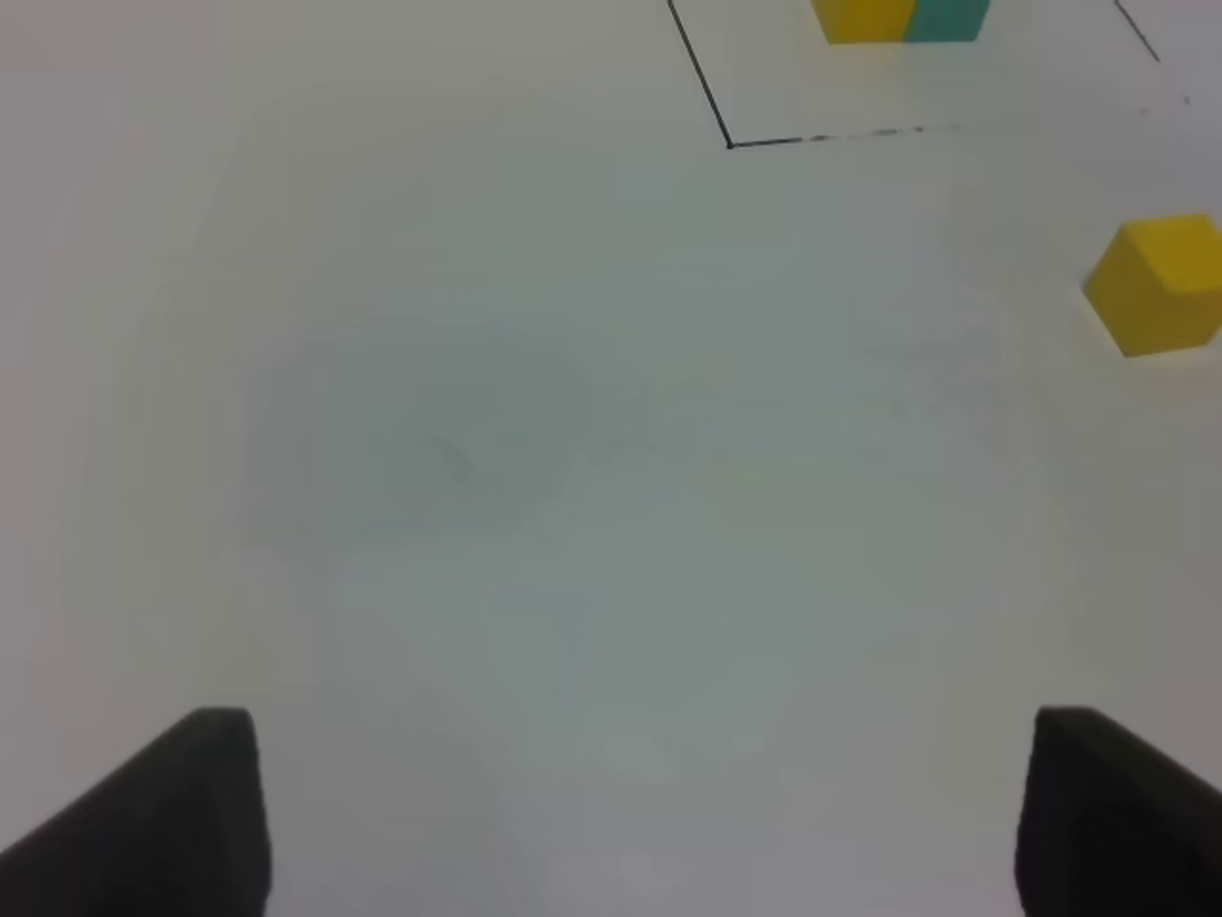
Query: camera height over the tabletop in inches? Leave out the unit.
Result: 13.2
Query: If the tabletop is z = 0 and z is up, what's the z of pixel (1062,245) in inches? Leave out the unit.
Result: 0.0
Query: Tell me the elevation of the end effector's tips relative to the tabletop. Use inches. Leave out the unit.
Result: 8.6
